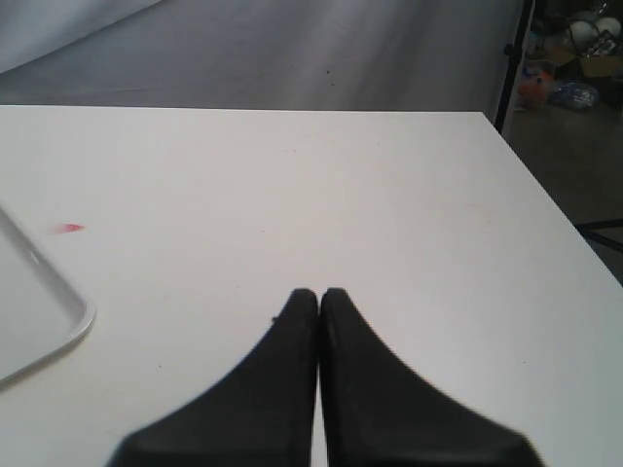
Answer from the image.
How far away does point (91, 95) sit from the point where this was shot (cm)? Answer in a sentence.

Seen from the camera, point (91, 95) lies at a depth of 134.8 cm.

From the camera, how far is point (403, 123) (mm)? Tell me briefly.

Along the camera's viewing axis, point (403, 123) is 722 mm out.

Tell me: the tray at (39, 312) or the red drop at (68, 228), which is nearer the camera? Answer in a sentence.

Of the tray at (39, 312) and the red drop at (68, 228), the one in front from the camera's view is the tray.

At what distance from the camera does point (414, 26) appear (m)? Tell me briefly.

Point (414, 26) sits 1.222 m from the camera.

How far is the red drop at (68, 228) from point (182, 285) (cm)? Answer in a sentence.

The actual distance between the red drop at (68, 228) and point (182, 285) is close to 14.7 cm.

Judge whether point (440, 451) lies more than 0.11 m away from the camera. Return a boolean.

false

